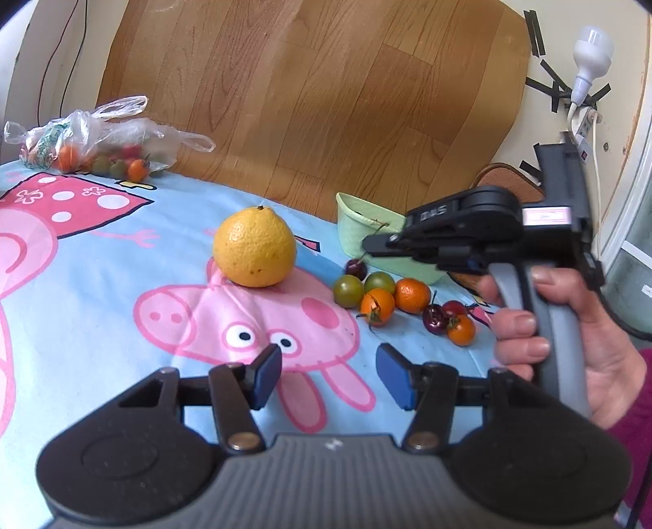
If the large yellow citrus fruit at pixel column 254, row 247 and the orange tomato at pixel column 377, row 307 traded places in a tray, with the orange tomato at pixel column 377, row 307 moving to where the large yellow citrus fruit at pixel column 254, row 247 is, which way in the image would the orange tomato at pixel column 377, row 307 move, right or left?
(A) left
(B) right
(A)
Would placing the orange tomato at pixel column 377, row 307 require less free space than placing the large yellow citrus fruit at pixel column 254, row 247?
(A) yes
(B) no
(A)
Compared with the orange tomato at pixel column 377, row 307, is the large yellow citrus fruit at pixel column 254, row 247 the object that calls for a narrower grip from the robot hand?
(A) no
(B) yes
(A)
Would a robot be mistaken if it reported that the orange tomato at pixel column 377, row 307 appears right of the large yellow citrus fruit at pixel column 254, row 247 in the camera image?
(A) yes
(B) no
(B)
